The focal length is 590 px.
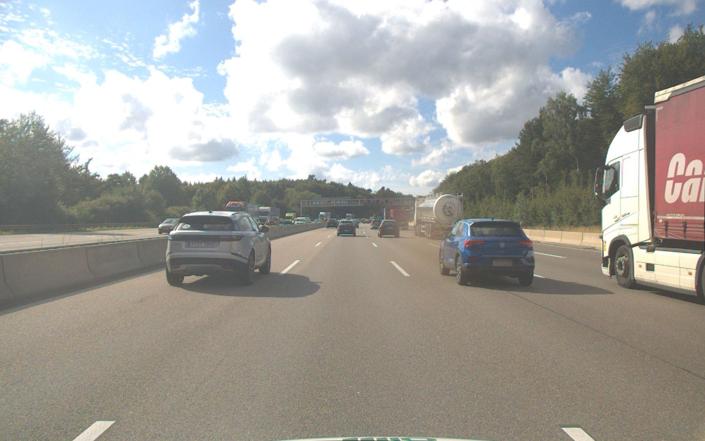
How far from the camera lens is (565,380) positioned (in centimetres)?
566

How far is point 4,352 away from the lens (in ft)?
22.2

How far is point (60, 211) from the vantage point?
70.2 meters

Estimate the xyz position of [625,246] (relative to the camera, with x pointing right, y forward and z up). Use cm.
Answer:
(627, 1390, -66)

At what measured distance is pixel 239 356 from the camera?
22.0ft

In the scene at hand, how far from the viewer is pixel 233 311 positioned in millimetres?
9892

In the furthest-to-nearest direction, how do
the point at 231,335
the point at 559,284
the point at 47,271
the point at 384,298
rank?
1. the point at 559,284
2. the point at 47,271
3. the point at 384,298
4. the point at 231,335

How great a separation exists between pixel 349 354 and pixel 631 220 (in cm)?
952

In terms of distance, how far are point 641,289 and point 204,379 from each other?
1122 cm

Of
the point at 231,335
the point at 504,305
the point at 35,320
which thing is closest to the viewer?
the point at 231,335

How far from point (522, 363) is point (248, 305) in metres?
5.60

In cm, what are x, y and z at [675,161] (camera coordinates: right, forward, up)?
(634, 1187, 106)

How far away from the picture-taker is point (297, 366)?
622 cm

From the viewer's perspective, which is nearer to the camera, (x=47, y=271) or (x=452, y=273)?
(x=47, y=271)

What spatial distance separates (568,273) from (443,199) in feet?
94.2

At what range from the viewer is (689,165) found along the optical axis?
11.3m

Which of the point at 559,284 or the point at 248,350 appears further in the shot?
the point at 559,284

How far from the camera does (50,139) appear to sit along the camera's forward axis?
204ft

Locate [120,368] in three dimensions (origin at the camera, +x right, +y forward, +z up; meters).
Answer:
(-2.42, 6.03, -1.46)

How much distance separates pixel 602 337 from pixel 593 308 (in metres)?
2.74

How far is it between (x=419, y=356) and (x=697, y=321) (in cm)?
525

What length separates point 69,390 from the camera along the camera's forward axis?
208 inches

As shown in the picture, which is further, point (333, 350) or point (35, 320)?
point (35, 320)
